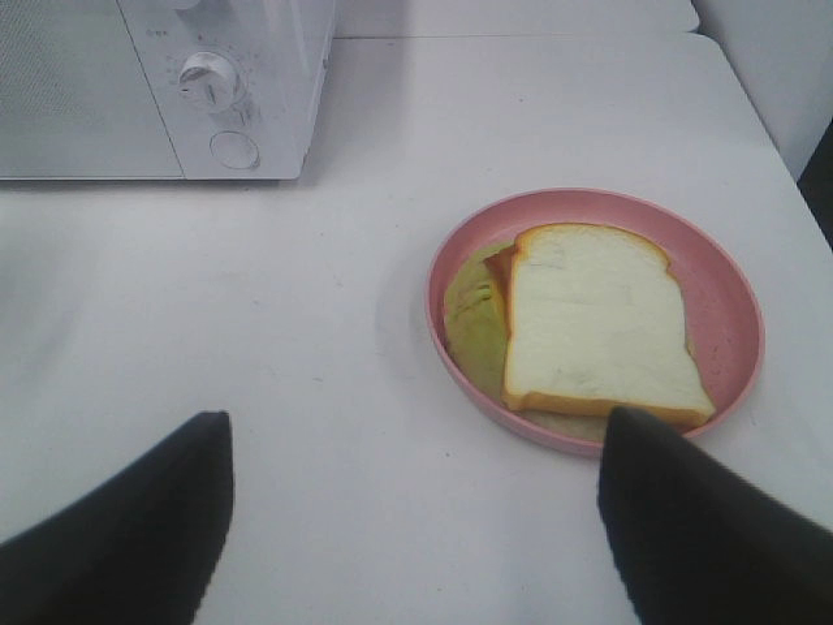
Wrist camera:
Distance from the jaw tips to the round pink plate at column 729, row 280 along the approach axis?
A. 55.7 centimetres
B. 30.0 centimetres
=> B
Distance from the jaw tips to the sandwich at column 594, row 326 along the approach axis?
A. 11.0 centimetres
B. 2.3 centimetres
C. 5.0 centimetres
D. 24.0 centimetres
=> D
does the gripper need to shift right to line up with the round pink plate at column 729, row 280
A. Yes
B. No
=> A
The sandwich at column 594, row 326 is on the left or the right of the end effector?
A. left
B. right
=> B
